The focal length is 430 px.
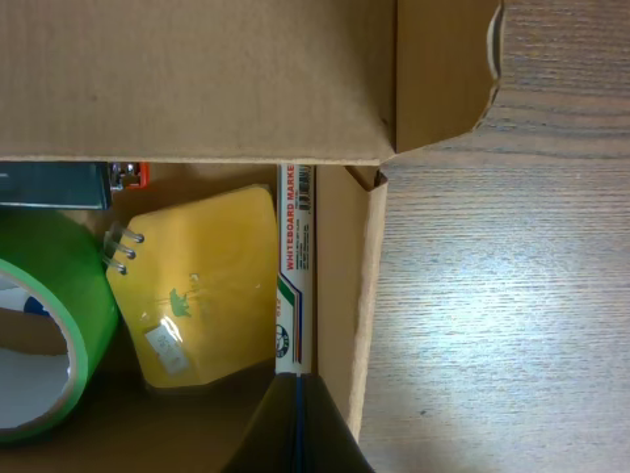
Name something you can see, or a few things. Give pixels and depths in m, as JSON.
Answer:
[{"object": "box", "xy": [336, 263], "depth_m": 0.133}]

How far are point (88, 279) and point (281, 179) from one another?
0.089 meters

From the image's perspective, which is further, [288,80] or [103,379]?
[103,379]

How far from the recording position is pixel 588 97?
0.199 meters

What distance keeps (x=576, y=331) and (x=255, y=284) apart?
0.191 m

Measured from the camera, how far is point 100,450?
0.172 metres

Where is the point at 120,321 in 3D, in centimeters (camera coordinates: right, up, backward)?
(-9.2, -4.0, -19.6)

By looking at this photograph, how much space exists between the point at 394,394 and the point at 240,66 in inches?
8.37

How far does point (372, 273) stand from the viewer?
109 mm

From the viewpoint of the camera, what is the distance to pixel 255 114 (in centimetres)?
9.9

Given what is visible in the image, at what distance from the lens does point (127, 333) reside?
0.200 m

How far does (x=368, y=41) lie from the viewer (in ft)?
0.327

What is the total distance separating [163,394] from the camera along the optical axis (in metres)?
0.200

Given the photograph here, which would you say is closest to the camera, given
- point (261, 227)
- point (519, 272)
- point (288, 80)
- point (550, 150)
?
point (288, 80)

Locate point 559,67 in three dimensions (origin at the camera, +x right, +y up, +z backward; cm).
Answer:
(10.9, 7.5, -19.2)

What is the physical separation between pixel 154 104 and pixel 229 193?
0.282 feet

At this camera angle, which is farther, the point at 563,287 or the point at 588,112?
the point at 563,287

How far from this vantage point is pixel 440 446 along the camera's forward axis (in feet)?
0.894
